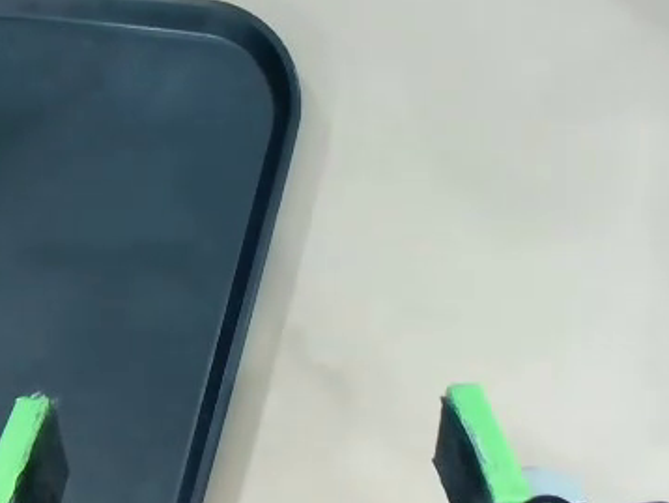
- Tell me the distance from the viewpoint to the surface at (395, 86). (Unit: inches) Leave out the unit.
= 12.2
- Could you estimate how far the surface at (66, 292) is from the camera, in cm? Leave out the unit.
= 30.3
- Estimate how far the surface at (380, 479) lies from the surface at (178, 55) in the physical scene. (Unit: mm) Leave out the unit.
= 221
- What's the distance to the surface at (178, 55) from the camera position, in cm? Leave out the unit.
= 31.8
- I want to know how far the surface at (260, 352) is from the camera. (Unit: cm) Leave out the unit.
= 29.4
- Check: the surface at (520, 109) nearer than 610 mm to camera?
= yes
